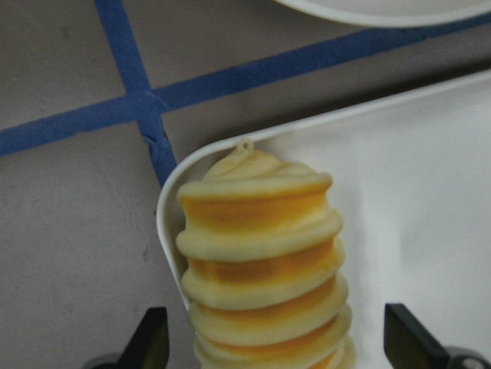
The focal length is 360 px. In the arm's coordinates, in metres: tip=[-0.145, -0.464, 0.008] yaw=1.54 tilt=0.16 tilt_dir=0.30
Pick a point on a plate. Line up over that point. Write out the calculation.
Plate: pixel (406, 157)
Where the gripper would land: (273, 313)
Offset right in the image ≈ 0.060 m
Offset up in the image ≈ 0.067 m
Image right, in the arm's axes = (cos(yaw), sin(yaw)) = (cos(1.54), sin(1.54)) = (0.031, 1.000)
Image up, in the arm's axes = (-sin(yaw), cos(yaw)) = (-1.000, 0.031)
Move = offset right * image right + offset up * image up = 0.060 * (0.031, 1.000) + 0.067 * (-1.000, 0.031) = (-0.065, 0.062) m
Goal = tip + move = (-0.145, -0.464) + (-0.065, 0.062) = (-0.210, -0.402) m
Distance to move = sqrt((-0.065)^2 + 0.062^2) = 0.090 m
Lined up before the move (within 0.02 m)? 0.090 >= 0.02, so no
